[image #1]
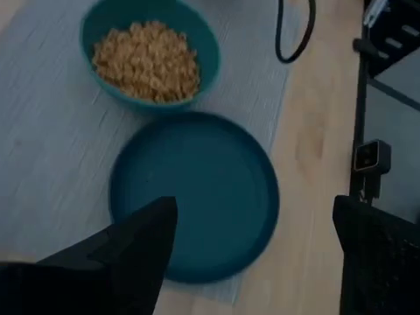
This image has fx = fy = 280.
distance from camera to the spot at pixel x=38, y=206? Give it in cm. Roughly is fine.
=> 30 cm
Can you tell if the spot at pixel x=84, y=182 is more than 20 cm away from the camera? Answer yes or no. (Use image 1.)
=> yes
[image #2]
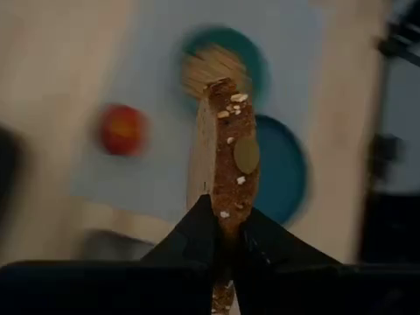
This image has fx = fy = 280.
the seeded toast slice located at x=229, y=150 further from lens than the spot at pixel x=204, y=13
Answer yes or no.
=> no
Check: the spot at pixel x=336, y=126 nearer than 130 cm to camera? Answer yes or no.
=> yes
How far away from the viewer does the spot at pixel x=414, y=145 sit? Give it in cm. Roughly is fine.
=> 164 cm
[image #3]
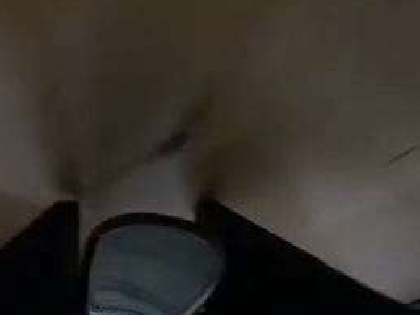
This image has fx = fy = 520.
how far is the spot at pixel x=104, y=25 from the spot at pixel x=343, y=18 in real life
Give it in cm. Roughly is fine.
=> 3 cm
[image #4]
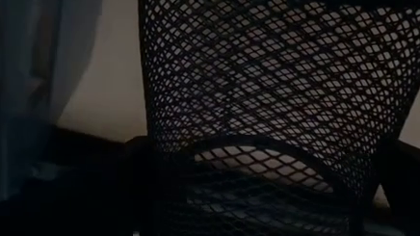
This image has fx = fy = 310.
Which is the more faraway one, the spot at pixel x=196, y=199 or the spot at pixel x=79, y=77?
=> the spot at pixel x=79, y=77
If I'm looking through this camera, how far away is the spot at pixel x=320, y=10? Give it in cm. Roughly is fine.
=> 6 cm
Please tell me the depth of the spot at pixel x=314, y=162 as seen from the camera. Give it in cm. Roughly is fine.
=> 8 cm
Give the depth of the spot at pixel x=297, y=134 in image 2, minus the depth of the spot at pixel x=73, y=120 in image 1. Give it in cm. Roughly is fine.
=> 19 cm
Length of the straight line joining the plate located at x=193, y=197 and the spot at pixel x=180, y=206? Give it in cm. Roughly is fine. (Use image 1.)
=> 2 cm
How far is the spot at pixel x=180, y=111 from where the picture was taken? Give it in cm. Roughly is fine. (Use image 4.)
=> 8 cm
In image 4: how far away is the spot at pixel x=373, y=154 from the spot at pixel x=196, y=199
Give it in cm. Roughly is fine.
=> 5 cm
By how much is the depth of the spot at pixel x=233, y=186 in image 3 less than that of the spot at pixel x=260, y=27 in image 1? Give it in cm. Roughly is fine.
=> 37 cm
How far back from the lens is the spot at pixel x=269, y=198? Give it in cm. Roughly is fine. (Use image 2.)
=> 48 cm
